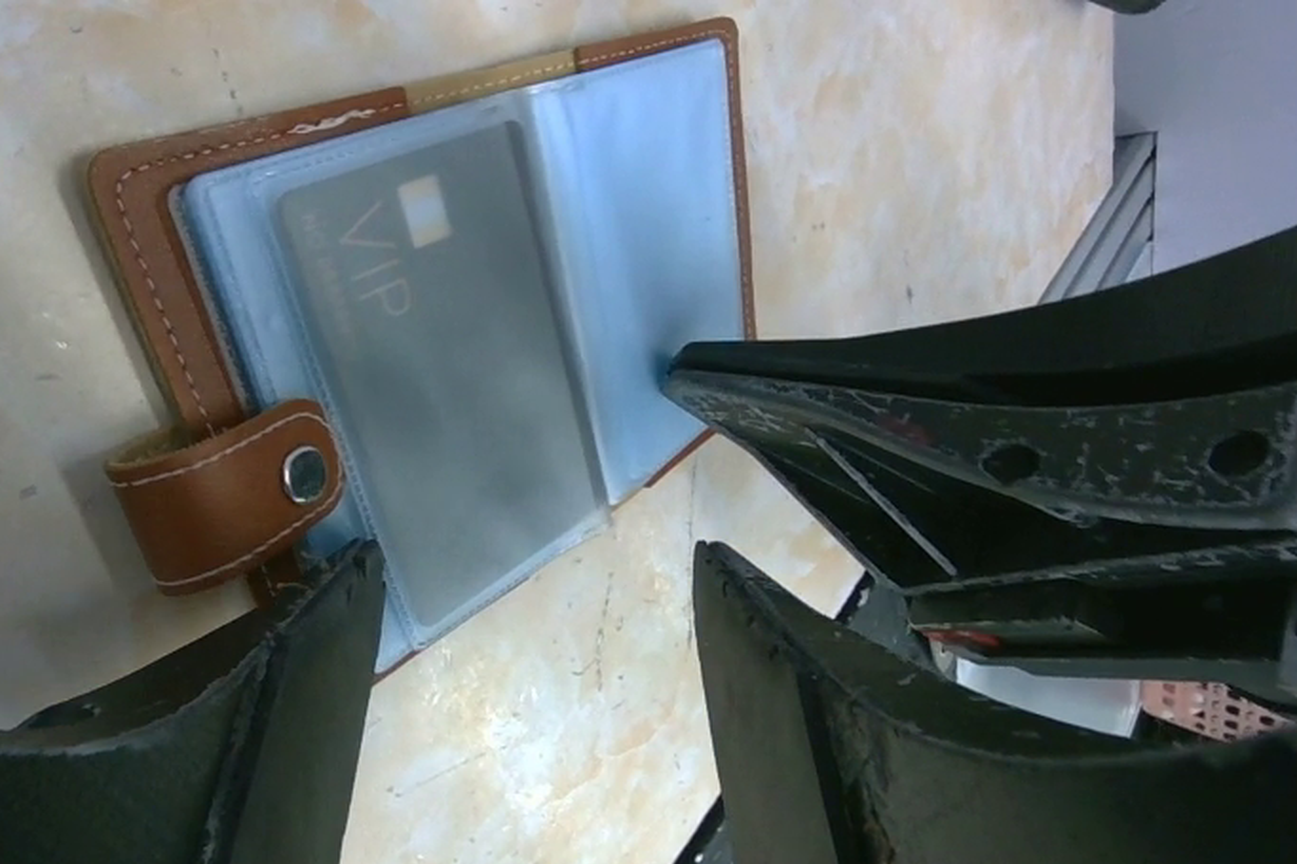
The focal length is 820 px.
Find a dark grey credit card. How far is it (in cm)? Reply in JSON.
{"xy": [411, 232], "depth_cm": 14.4}
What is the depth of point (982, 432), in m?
0.151
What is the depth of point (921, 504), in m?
0.181
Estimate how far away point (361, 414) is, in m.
0.143
